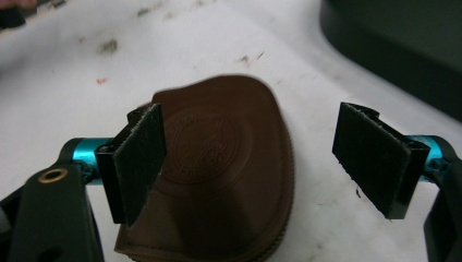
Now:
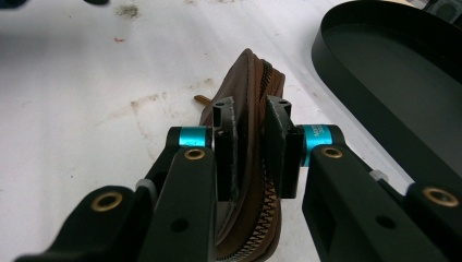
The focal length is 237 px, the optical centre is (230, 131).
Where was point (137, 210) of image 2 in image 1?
on the gripper
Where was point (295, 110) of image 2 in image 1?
[317, 105]
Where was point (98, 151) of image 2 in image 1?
hidden
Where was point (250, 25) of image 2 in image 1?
[238, 19]
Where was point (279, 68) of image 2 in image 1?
[284, 57]
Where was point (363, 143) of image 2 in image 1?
[427, 125]
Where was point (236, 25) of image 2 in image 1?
[224, 24]
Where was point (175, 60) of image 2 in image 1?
[162, 85]
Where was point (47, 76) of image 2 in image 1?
[33, 143]
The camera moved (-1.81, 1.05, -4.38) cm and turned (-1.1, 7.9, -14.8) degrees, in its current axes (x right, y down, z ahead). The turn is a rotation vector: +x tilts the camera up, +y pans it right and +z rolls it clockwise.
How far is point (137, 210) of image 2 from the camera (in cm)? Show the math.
In image 1: it moves with the camera, so can't triangulate
Estimated depth ≈ 5.6 cm
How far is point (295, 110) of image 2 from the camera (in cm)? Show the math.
In image 1: (317, 105)
Lens distortion: small
Without the rotation = (317, 105) rotated by (1.1, -7.9, 14.8) degrees = (286, 120)
Disparity in y = 120 − 110 = 10 px
Pixels from centre = 120 − 131 = -11 px
Depth = (focal length × move down − pixels from centre × move ahead) / disparity = (237 × 1.05 − (-11) × (-4.38)) / 10 = (248.85 − 48.18) / 10 = 200.67 / 10 = 20.1 cm
